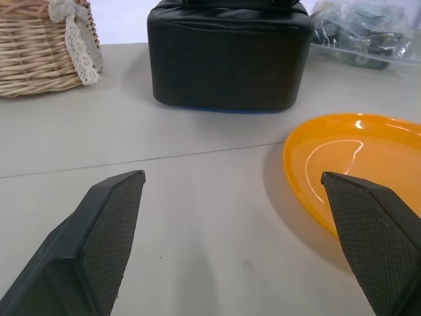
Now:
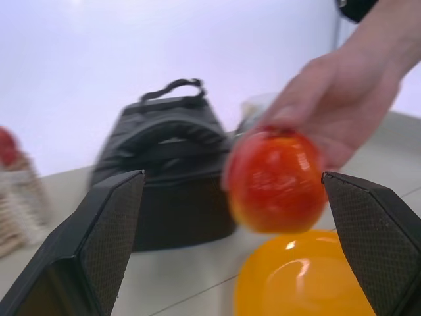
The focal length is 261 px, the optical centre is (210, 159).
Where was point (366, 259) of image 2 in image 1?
on the gripper
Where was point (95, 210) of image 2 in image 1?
on the gripper
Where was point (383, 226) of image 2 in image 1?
on the gripper
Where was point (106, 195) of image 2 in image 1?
on the gripper
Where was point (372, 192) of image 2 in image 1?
on the gripper
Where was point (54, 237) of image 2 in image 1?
on the gripper
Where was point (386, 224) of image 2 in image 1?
on the gripper
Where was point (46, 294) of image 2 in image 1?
on the gripper
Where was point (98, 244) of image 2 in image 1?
on the gripper
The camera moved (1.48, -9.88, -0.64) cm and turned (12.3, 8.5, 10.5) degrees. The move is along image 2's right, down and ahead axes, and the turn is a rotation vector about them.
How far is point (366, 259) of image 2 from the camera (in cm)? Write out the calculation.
Same point in image 1: it moves with the camera, so can't triangulate
Depth ≈ 7.5 cm
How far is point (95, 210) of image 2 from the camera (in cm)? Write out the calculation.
Same point in image 1: it moves with the camera, so can't triangulate
Depth ≈ 6.8 cm
